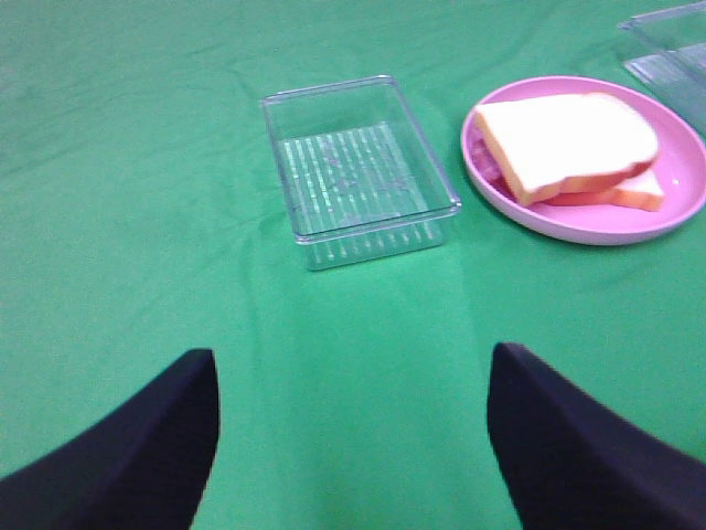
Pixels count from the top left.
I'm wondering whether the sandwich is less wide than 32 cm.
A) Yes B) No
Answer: A
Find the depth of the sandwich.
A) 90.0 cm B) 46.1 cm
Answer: B
